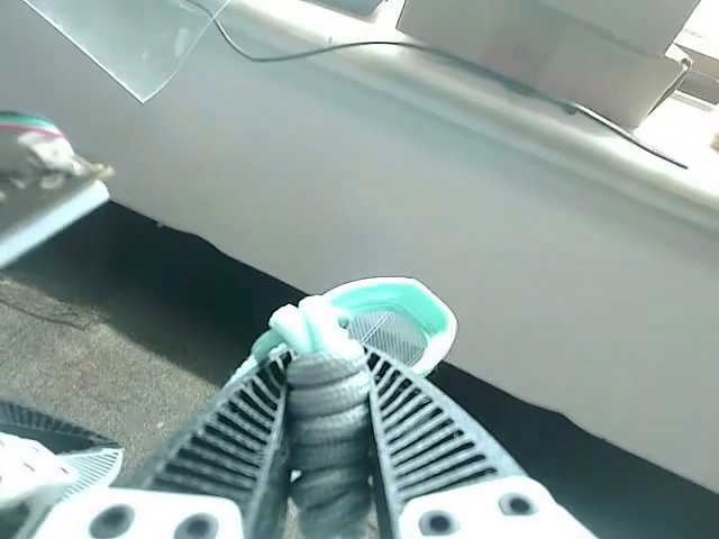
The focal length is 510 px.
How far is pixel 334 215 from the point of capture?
1.512 ft

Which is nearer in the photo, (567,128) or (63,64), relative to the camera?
(567,128)

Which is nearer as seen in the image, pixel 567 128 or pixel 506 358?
pixel 567 128

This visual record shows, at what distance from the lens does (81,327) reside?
17.82 inches

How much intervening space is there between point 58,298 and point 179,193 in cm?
14.8

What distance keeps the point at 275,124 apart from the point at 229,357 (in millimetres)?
212

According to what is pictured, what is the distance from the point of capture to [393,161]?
414mm

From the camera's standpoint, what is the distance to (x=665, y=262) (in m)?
0.353

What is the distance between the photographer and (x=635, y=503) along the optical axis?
0.449 metres

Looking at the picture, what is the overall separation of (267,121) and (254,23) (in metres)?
0.078

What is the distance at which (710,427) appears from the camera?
1.327 feet

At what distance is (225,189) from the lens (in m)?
0.497

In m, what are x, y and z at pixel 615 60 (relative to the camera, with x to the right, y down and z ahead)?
(0.178, -0.137, 0.350)

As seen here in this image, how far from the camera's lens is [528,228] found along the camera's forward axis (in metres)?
0.394

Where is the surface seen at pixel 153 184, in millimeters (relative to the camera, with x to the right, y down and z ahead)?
(-208, -79, 532)

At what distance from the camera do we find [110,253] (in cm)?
53.1

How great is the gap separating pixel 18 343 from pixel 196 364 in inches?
5.62

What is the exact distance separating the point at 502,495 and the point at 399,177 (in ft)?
1.169

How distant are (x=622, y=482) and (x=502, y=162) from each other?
0.316 m

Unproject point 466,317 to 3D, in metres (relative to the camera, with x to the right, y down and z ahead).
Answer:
(0.102, 0.051, 0.461)
